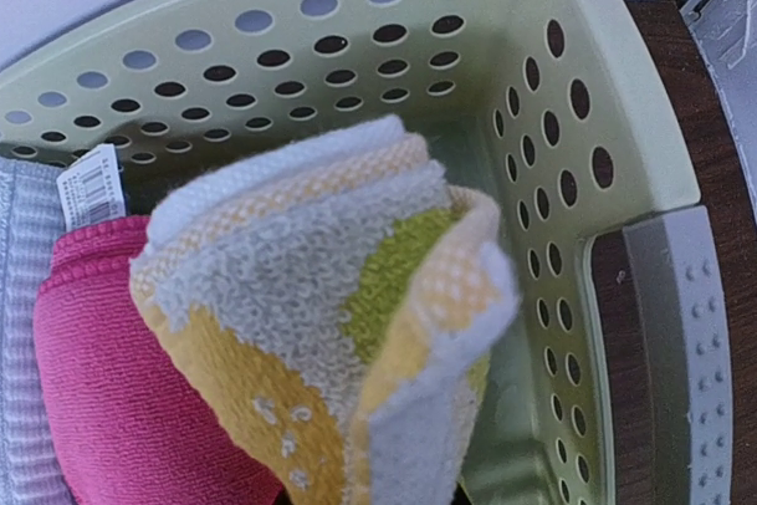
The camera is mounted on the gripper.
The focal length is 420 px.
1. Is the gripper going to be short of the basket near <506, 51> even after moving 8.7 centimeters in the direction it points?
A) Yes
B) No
B
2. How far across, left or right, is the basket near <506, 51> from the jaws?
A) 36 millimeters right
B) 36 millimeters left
A
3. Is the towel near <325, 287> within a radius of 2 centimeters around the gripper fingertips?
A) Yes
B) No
B
